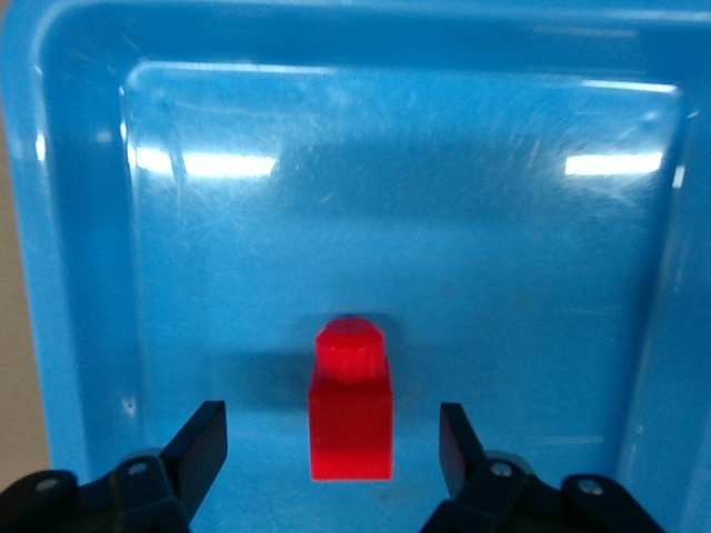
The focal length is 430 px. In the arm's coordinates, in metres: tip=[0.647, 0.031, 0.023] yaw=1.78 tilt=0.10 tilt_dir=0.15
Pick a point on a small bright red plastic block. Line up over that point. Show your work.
Small bright red plastic block: pixel (351, 408)
Going straight down, the gripper lands at: (331, 433)
Offset right in the picture ≈ 0.007 m
Offset up in the picture ≈ 0.016 m
Picture right, in the arm's axes = (cos(yaw), sin(yaw)) = (cos(1.78), sin(1.78)) = (-0.208, 0.978)
Picture up, in the arm's axes = (-sin(yaw), cos(yaw)) = (-0.978, -0.208)
Move = offset right × picture right + offset up × picture up = 0.007 × (-0.208, 0.978) + 0.016 × (-0.978, -0.208) = (-0.017, 0.004) m
New position = tip + move = (0.647, 0.031) + (-0.017, 0.004) = (0.630, 0.035) m
Length of the move = √((-0.017)² + 0.004²) = 0.017 m
Already lined up (within 0.02 m)? 0.017 < 0.02, so yes
